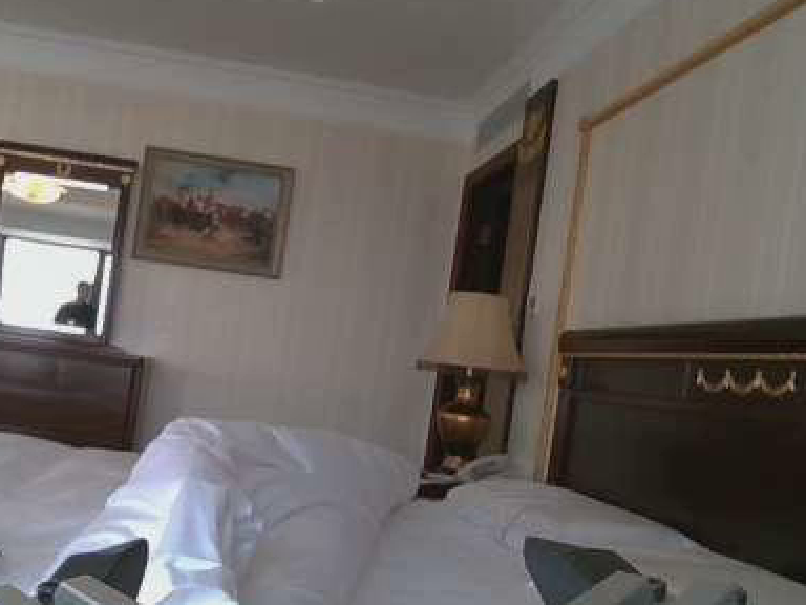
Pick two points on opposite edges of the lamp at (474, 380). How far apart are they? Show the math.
Real size ≈ 56.8 cm
Opposite edges: (456, 292), (486, 436)
Size in the image = sqrt((486 - 456)^2 + (436 - 292)^2) = 147 px
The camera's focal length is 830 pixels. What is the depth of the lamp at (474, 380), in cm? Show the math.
Distance = focal length * real size / size in the image = 830 * 56.8 / 147 = 320.7 cm
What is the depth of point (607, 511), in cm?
214.9
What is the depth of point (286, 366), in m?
4.421
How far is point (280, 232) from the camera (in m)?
4.406
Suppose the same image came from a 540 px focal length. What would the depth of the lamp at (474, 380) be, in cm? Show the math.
Distance = focal length * real size / size in the image = 540 * 56.8 / 147 = 208.7 cm
